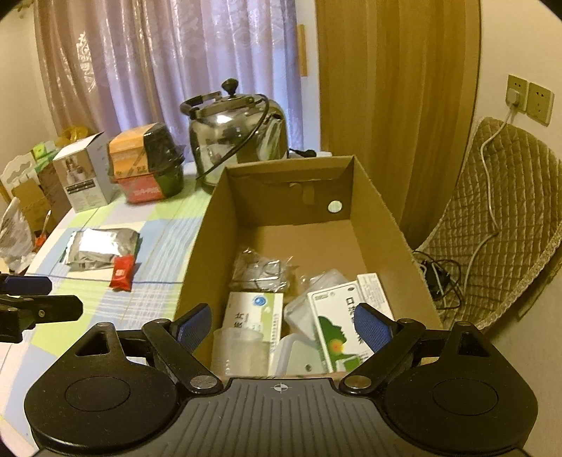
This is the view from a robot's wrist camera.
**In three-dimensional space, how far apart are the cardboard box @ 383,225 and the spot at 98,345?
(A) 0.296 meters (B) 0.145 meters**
(A)

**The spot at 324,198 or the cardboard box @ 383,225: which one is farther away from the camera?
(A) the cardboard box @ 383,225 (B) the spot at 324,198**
(B)

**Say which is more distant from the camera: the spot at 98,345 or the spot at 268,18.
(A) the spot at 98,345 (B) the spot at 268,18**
(B)

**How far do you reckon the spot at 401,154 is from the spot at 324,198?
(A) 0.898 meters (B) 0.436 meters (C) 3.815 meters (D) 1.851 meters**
(B)

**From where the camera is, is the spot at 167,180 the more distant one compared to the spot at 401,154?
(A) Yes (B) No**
(B)

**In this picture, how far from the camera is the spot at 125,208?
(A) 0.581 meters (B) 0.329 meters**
(A)

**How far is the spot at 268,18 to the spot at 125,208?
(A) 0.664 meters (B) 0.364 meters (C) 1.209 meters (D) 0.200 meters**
(C)

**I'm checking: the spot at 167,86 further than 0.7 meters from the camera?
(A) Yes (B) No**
(A)

